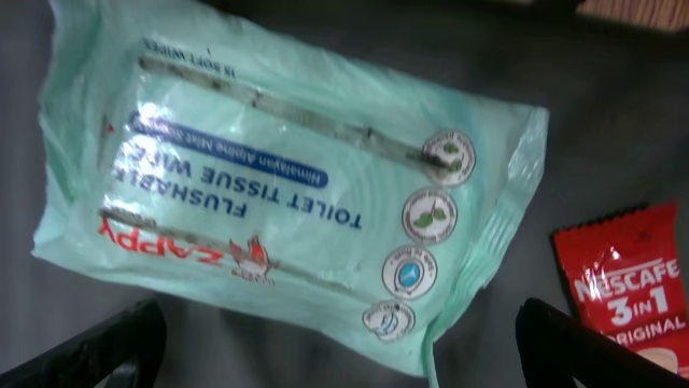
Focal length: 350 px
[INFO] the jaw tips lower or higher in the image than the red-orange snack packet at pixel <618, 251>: Lower
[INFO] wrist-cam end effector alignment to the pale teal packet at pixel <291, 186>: Left by 1.2 cm; up by 3.7 cm
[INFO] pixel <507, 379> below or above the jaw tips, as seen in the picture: Below
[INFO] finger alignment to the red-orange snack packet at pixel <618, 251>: Right by 8.5 cm; up by 1.0 cm
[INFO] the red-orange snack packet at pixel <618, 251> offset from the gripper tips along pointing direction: 1.7 cm
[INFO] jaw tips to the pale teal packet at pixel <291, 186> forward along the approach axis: 0.5 cm
